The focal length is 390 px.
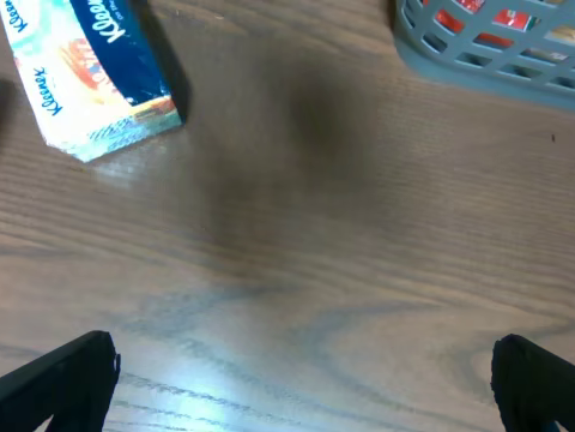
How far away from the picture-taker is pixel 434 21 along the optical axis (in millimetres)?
233

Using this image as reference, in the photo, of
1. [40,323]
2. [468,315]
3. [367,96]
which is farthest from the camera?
[367,96]

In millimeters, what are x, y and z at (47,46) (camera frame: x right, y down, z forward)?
(-137, -97, 226)

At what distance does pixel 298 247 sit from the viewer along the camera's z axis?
27.5 cm

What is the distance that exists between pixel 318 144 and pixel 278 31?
96 mm

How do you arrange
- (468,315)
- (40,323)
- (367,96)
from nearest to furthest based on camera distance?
(40,323) < (468,315) < (367,96)

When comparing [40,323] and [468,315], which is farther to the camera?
[468,315]

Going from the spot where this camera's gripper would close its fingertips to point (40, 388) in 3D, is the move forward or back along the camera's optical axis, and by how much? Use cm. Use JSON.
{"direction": "back", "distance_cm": 2.2}

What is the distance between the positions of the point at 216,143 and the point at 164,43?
8.7 centimetres

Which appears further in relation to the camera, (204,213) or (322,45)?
(322,45)

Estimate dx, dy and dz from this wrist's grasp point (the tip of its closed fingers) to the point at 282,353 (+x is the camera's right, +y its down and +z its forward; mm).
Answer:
(-6, 59, 167)

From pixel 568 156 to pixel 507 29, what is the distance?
0.493ft

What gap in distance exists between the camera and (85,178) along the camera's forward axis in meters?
0.271

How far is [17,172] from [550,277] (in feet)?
1.284

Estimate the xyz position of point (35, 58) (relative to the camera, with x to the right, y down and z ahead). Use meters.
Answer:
(-0.143, -0.090, 0.225)

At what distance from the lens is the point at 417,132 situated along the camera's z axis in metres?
0.298

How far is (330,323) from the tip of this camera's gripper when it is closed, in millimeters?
180

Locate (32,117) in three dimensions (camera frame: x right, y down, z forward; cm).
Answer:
(-17.7, -6.9, 27.5)

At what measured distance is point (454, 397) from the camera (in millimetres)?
266

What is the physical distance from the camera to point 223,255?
0.887ft

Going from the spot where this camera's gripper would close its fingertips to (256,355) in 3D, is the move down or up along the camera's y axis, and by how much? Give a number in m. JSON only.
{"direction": "down", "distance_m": 0.059}

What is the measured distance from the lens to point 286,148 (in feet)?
0.942

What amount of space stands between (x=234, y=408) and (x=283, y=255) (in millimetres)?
105

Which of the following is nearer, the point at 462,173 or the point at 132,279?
the point at 132,279

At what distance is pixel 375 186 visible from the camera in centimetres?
28.8

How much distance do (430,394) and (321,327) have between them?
0.090 metres

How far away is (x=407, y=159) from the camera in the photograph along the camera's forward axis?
0.963 ft
